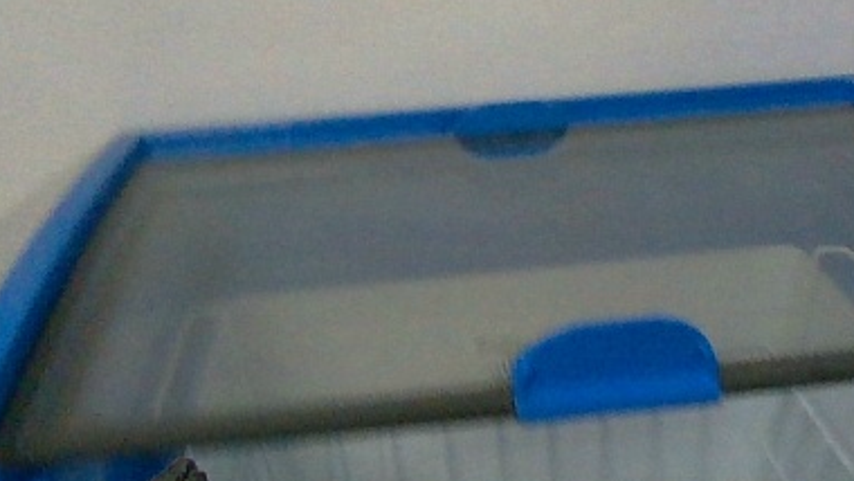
### Would a 60 mm slot accommodate the blue handle widthwise? Write 1 for yes and 0 for no.
1

### depth of the blue handle
Use millimetres. Tell me briefly.
It's 337 mm away.

### What would the blue handle measure tip to tip? Use millimetres. Tell me briefly.
Around 77 mm, longest side.

